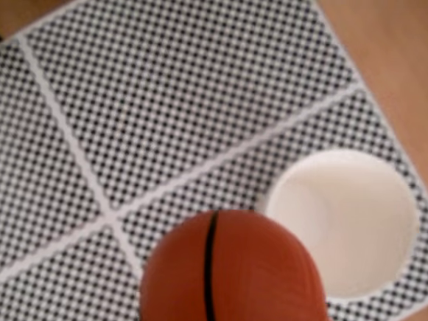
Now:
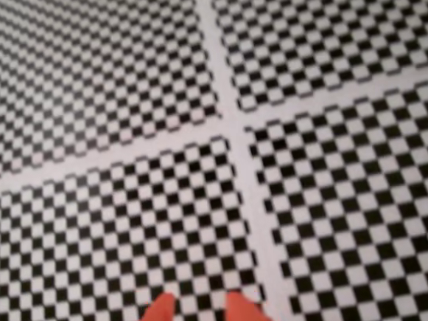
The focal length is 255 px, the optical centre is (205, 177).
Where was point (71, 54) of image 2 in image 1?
[12, 186]
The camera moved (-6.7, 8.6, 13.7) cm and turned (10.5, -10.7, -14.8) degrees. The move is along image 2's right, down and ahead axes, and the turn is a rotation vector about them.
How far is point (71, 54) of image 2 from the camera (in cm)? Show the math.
Same point in image 1: (12, 186)
Lens distortion: small
Without the rotation = (12, 186) rotated by (-10.5, 10.7, 14.8) degrees = (75, 190)
Shift in y = 190 - 54 = 136 px
Pixels from centre = 190 - 177 = 13 px
Depth = (focal length * move down - pixels from centre * move ahead) / shift = (255 * 8.6 - 13 * 13.7) / 136 = (2193 - 178.1) / 136 = 2014.9 / 136 = 14.8 cm
